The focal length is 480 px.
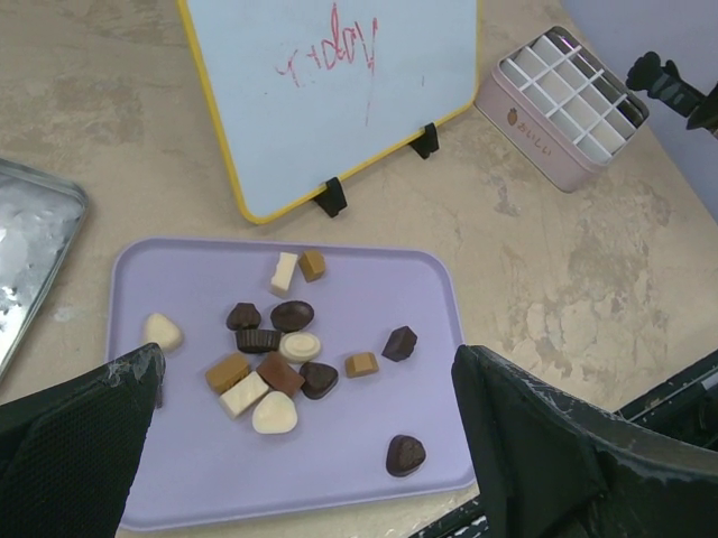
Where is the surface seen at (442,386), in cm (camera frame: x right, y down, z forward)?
(7.6, 10.6, 43.9)

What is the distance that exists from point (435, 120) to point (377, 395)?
12.34 inches

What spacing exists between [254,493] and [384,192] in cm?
31.5

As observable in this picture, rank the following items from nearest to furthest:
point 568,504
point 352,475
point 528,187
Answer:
point 568,504 → point 352,475 → point 528,187

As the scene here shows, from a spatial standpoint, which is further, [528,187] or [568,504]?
[528,187]

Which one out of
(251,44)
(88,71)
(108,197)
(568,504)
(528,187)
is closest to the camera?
(568,504)

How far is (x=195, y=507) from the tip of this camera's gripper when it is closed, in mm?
254

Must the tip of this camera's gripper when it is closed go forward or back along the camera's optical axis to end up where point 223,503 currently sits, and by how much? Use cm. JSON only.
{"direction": "forward", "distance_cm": 19.1}

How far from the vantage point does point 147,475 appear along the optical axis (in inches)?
13.02

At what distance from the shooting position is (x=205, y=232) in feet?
1.392

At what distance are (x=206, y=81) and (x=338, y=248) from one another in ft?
0.604

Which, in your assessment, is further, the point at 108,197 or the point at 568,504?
the point at 108,197

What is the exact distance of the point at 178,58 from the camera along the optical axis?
0.496 meters

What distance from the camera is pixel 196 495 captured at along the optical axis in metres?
0.336

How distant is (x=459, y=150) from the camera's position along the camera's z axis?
581 mm

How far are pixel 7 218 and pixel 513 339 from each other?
46.5 cm

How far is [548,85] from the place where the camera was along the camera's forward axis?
24.07 inches

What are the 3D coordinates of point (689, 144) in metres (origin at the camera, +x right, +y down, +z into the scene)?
(0.502, -0.190, 0.743)

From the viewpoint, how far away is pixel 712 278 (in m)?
0.646

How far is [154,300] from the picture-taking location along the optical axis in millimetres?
382

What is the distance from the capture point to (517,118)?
23.48 inches

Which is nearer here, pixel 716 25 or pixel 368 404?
pixel 368 404

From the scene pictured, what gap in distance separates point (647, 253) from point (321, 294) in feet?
1.459

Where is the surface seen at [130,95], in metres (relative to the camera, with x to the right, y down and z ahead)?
(-0.221, -0.167, 0.458)

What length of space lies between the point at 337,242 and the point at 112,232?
0.651 ft

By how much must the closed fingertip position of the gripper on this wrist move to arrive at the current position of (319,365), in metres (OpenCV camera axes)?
(-0.020, 0.053, 0.247)

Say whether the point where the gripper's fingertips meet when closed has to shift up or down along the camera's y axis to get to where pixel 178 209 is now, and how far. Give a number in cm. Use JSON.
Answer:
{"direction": "up", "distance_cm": 8.0}
